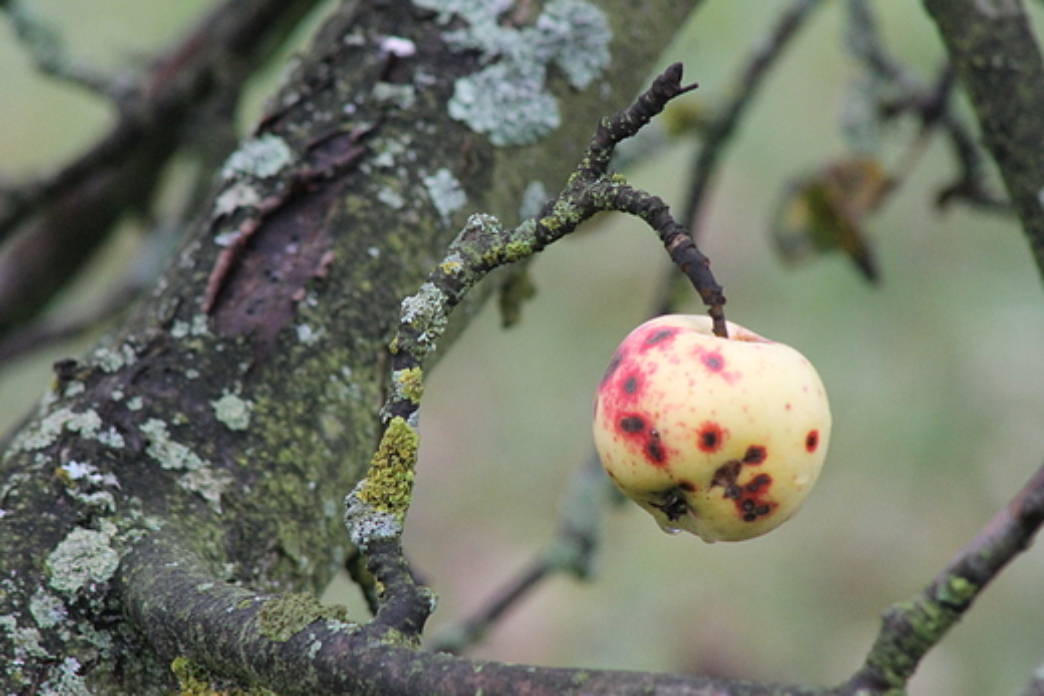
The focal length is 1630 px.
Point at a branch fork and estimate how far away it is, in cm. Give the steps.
Position in the image: (450, 289)
Endpoints: (354, 542), (679, 65)
Apparent span = √((679 − 354)² + (542 − 65)²) = 577 px
Physical span ≈ 14.9 cm
Depth = focal length × physical span ÷ apparent span = 1630 × 14.9 ÷ 577 = 42.1 cm
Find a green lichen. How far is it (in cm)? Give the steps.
Position in the image: (392, 472)
Endpoints: (382, 512), (404, 420)
Apparent span = √((404 − 382)² + (512 − 420)²) = 95 px
Physical span ≈ 2.5 cm
Depth = focal length × physical span ÷ apparent span = 1630 × 2.5 ÷ 95 = 42.9 cm
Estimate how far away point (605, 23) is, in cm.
63.1
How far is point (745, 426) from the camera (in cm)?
43.1
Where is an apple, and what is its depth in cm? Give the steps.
Position in the image: (711, 428)
Endpoints: (607, 372), (814, 482)
Apparent span = √((814 − 607)² + (482 − 372)²) = 234 px
Physical span ≈ 6.3 cm
Depth = focal length × physical span ÷ apparent span = 1630 × 6.3 ÷ 234 = 43.9 cm
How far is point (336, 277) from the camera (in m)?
0.563
